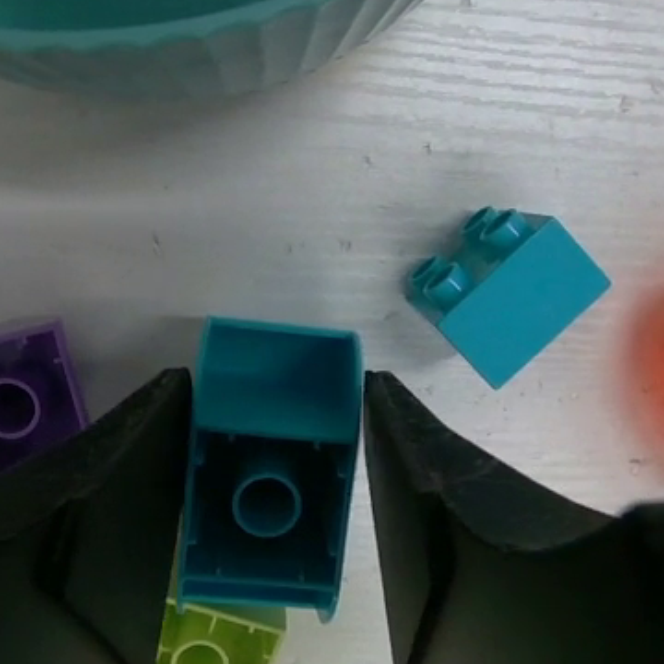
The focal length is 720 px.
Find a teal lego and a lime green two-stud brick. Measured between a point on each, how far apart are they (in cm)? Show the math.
Teal lego: at (519, 279), depth ≈ 14.2 cm
Lime green two-stud brick: at (214, 657), depth ≈ 16.5 cm
Difference in the image plane ≈ 10.6 cm
Depth difference = 16.5 - 14.2 = 2.3 cm
Straight-line distance = sqrt(difference in the image plane^2 + depth difference^2) = sqrt(10.6^2 + 2.3^2) = 10.8 cm
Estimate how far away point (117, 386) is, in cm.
17.2
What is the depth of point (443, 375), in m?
0.176
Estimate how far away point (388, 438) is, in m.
0.105
